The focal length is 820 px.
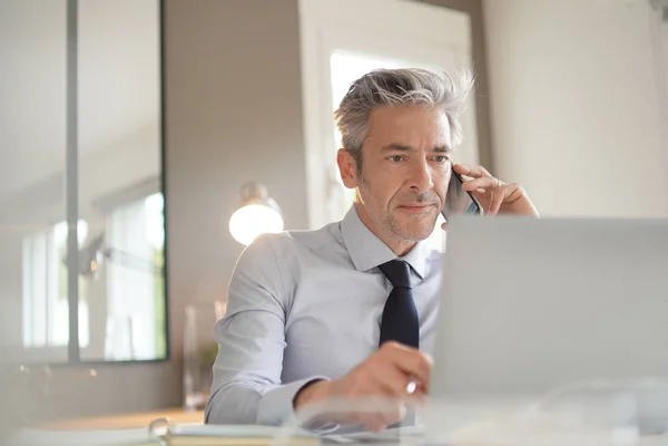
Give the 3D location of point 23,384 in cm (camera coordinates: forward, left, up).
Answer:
(218, 83, -43)

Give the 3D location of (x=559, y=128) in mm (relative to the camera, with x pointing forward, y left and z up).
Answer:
(3348, -920, 384)

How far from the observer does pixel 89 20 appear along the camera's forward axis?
7.96ft

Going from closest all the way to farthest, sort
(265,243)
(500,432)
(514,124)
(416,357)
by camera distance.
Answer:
(500,432), (416,357), (265,243), (514,124)

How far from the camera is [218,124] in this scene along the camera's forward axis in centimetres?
271

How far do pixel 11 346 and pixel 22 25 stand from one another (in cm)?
90

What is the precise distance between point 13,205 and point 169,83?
651mm

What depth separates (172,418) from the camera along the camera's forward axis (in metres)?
2.09

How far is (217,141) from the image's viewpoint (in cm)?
269

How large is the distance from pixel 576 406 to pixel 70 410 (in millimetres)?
1754

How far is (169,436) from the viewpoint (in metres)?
0.87

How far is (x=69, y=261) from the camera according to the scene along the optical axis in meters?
2.28

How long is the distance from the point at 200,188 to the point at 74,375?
696 mm

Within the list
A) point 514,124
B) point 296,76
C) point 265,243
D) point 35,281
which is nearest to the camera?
point 265,243

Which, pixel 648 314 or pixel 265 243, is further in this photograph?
pixel 265 243

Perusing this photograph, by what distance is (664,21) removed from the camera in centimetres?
297

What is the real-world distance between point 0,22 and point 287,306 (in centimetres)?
132

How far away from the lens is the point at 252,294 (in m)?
1.53

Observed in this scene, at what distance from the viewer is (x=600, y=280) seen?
839mm

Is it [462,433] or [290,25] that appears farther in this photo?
[290,25]

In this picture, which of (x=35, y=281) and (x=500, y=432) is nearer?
(x=500, y=432)

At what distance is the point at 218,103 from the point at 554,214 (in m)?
1.44

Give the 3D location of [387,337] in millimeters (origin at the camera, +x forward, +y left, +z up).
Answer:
(1528, -101, -213)
